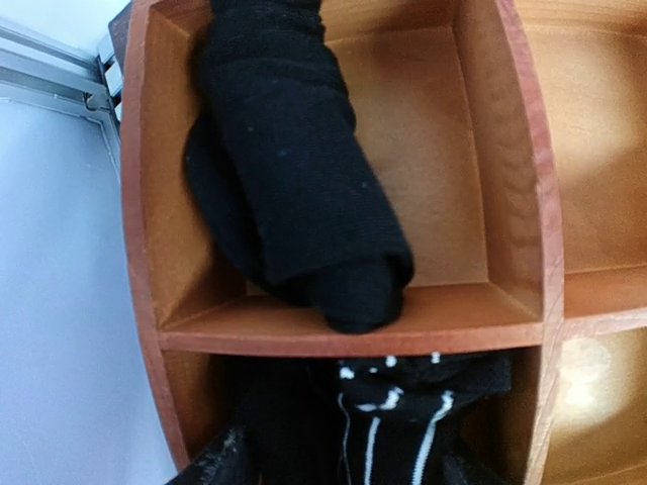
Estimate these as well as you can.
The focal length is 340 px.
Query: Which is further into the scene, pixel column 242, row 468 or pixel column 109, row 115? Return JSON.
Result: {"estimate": "pixel column 109, row 115"}
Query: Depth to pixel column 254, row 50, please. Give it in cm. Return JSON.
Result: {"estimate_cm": 6.5}
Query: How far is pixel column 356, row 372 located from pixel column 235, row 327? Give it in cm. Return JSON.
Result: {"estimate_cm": 2.7}
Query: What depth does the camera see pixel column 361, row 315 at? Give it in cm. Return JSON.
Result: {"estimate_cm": 6.1}
